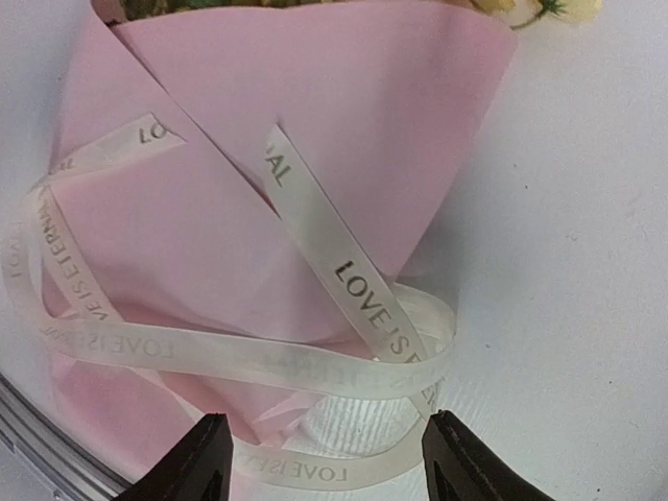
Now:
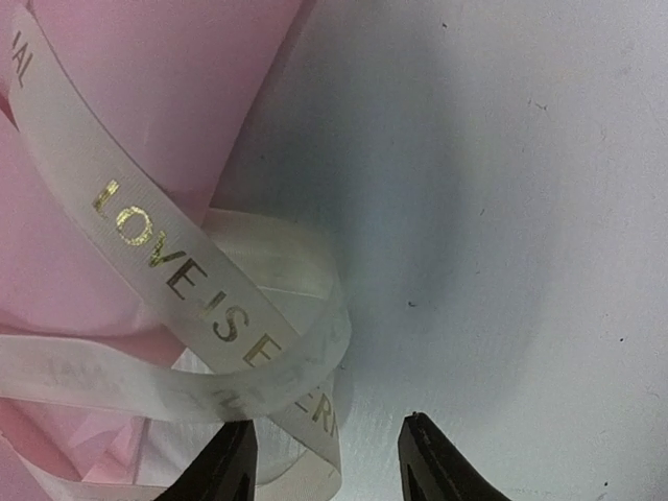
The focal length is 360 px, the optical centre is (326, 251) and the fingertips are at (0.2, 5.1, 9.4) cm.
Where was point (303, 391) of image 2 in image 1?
[426, 386]
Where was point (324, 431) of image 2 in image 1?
[431, 412]
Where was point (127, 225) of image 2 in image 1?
[354, 286]
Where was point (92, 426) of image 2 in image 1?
[288, 404]
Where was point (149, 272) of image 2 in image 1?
[360, 312]
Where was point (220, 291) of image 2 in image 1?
[396, 327]
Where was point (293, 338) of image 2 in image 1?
[427, 357]
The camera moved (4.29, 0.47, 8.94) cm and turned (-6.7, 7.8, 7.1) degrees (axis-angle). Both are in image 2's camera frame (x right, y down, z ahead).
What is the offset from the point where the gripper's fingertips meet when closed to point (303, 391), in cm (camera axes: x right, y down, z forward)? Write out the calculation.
Same point in image 1: (426, 386)
Lens distortion: too large to triangulate
Depth by eye ≈ 9.2 cm
Right of the camera ≈ -0.6 cm
Down from the camera ≈ 3.8 cm
From the fingertips = (right, down, depth) − fingertips = (-0.6, 3.8, 9.2) − (0.2, 5.1, 9.4) = (-0.8, -1.3, -0.2) cm
Between the fingers? maybe
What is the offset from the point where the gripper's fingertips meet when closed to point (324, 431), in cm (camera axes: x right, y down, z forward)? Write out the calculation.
Same point in image 1: (431, 412)
Lens distortion: too large to triangulate
Depth by eye ≈ 10.2 cm
Right of the camera ≈ -0.1 cm
Down from the camera ≈ 5.6 cm
From the fingertips = (right, down, depth) − fingertips = (-0.1, 5.6, 10.2) − (0.2, 5.1, 9.4) = (-0.3, 0.5, 0.8) cm
Between the fingers? maybe
